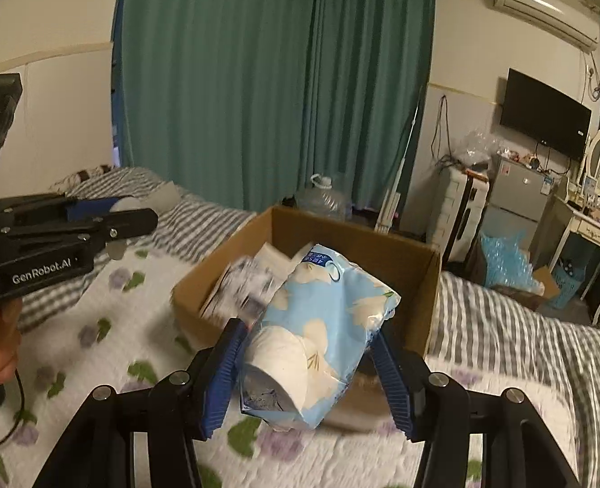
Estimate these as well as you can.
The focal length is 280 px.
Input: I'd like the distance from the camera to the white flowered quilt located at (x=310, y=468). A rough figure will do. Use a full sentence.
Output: The camera is 193 millimetres from the white flowered quilt located at (x=310, y=468).
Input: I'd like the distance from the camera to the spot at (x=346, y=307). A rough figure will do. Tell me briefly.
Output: The camera is 112 millimetres from the spot at (x=346, y=307).
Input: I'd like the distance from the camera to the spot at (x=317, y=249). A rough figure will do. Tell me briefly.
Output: The camera is 134 millimetres from the spot at (x=317, y=249).
